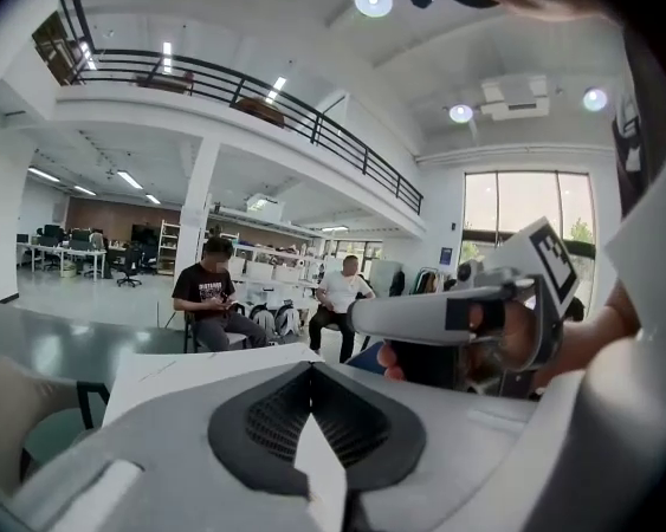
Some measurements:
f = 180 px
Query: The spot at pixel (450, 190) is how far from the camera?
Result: 4640 millimetres.
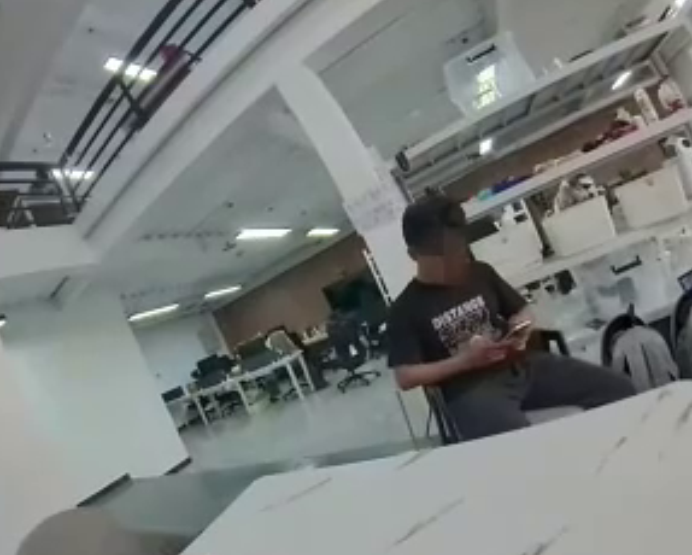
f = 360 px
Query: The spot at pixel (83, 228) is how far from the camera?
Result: 2936 millimetres.
